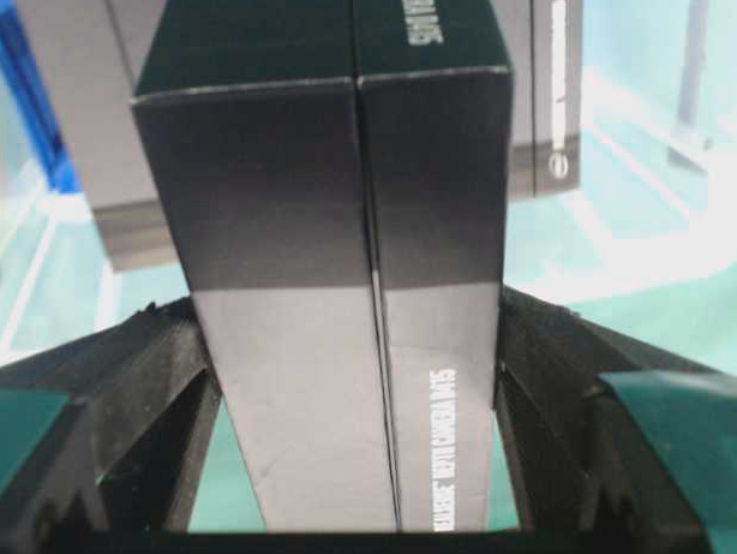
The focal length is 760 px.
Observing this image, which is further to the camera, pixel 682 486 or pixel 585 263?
pixel 585 263

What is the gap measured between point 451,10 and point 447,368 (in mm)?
62

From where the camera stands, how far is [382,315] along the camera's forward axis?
0.130 m

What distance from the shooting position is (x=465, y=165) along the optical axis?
110mm

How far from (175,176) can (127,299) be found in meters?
0.235

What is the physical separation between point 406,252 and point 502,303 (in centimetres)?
3.1

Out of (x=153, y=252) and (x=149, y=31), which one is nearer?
(x=149, y=31)

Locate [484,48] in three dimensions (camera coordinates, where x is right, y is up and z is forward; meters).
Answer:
(0.016, 0.031, 0.104)

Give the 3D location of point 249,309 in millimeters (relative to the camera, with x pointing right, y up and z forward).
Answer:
(-20, -5, 126)

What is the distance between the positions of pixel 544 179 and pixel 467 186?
0.767ft

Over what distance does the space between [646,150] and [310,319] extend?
11.08 inches

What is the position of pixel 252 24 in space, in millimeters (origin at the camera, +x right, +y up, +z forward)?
(-17, 37, 112)

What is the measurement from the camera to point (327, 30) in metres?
0.109

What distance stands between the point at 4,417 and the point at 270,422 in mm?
60

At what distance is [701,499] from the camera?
0.082 metres

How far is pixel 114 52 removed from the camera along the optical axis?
0.910 ft

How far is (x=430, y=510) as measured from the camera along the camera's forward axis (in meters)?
0.165

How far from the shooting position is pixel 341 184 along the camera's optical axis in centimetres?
11.1

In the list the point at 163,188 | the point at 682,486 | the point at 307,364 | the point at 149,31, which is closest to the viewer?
the point at 682,486

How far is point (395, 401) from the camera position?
0.143 meters

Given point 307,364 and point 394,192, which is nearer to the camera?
point 394,192

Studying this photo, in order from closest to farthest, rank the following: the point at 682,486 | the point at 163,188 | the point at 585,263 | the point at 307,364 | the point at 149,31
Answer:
1. the point at 682,486
2. the point at 163,188
3. the point at 307,364
4. the point at 149,31
5. the point at 585,263

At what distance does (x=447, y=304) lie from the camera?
5.05 inches
